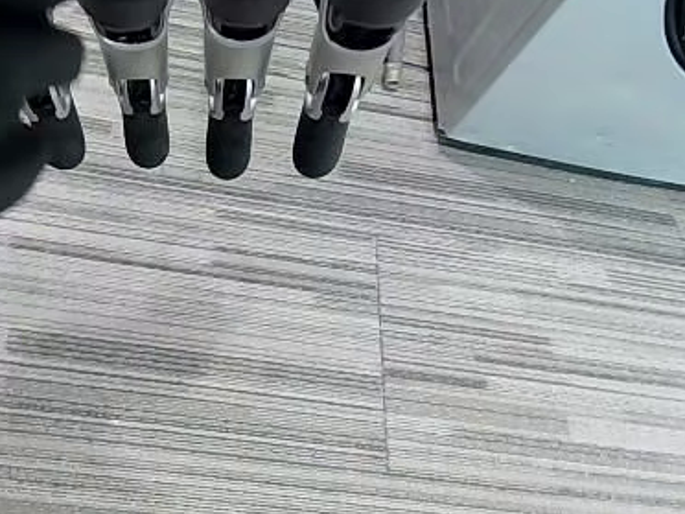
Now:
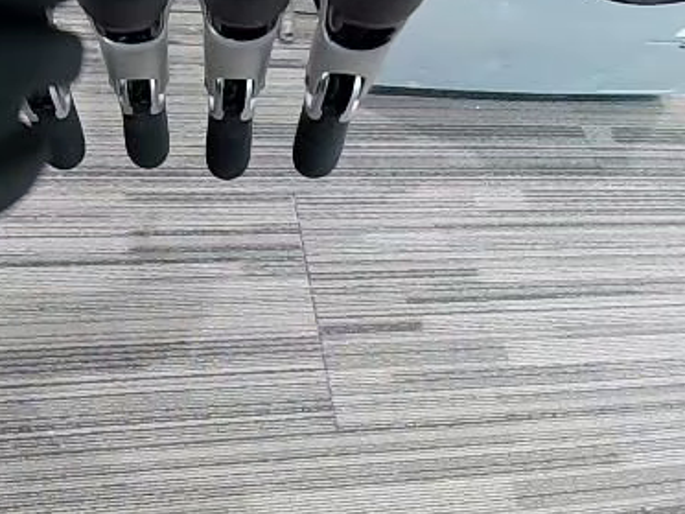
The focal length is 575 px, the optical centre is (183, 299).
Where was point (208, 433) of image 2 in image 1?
[262, 451]
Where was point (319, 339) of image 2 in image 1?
[382, 380]
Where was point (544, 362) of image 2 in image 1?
[605, 442]
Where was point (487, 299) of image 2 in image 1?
[556, 370]
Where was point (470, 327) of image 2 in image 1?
[535, 394]
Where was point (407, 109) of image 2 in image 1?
[500, 171]
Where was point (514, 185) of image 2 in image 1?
[598, 262]
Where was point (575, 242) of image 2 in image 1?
[653, 329]
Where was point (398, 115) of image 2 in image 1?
[490, 175]
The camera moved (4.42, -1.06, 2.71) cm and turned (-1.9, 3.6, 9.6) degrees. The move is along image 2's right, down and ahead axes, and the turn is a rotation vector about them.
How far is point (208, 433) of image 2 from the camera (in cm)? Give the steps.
Same point in image 1: (262, 451)
Lens distortion: small
With the camera's turn undone = (262, 451) rotated by (1.9, -3.6, -9.6) degrees = (247, 418)
Shift in x = 247 - 208 = 39 px
Pixels from centre = 247 - 183 = 64 px
Depth = (focal length * move right - pixels from centre * move ahead) / shift = (575 * 4.42 - 64 * 2.71) / 39 = (2541.5 - 173.44) / 39 = 2368.06 / 39 = 60.7 cm
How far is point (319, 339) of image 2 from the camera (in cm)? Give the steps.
Same point in image 1: (382, 380)
Lens distortion: small
With the camera's turn undone = (382, 380) rotated by (1.9, -3.6, -9.6) degrees = (351, 329)
Shift in x = 351 - 319 = 32 px
Pixels from centre = 351 - 183 = 168 px
Depth = (focal length * move right - pixels from centre * move ahead) / shift = (575 * 4.42 - 168 * 2.71) / 32 = (2541.5 - 455.28) / 32 = 2086.22 / 32 = 65.2 cm
